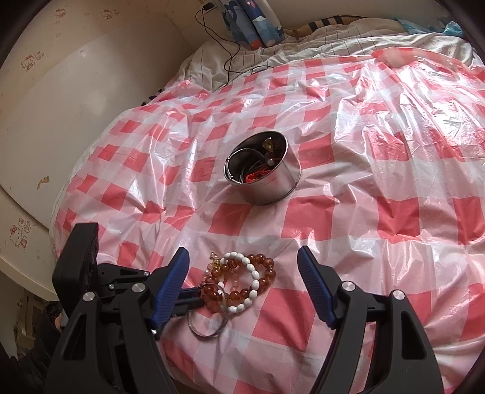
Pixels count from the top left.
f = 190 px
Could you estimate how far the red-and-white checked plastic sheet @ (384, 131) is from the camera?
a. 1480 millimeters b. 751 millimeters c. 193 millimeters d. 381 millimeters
c. 193 millimeters
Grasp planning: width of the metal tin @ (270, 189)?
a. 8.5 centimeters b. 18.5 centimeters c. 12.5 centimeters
a. 8.5 centimeters
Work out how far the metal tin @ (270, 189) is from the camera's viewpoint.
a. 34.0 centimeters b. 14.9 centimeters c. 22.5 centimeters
c. 22.5 centimeters
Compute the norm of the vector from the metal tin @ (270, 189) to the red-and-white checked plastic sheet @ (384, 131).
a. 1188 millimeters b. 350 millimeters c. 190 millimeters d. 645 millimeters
c. 190 millimeters
